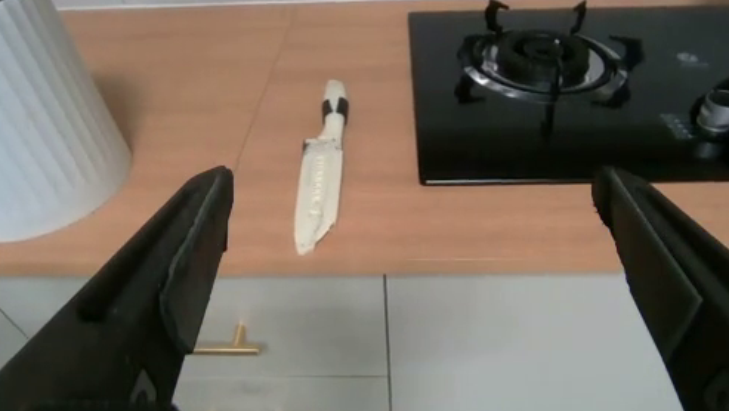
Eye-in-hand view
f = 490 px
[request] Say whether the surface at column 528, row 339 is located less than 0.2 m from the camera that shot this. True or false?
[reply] false
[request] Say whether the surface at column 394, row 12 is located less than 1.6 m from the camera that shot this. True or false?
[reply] true
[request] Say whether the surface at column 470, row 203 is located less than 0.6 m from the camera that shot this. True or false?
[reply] true
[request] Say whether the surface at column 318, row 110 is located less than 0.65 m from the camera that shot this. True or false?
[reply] true
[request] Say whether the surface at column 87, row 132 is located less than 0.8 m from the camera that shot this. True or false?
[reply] true
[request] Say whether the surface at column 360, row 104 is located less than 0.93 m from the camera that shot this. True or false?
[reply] true
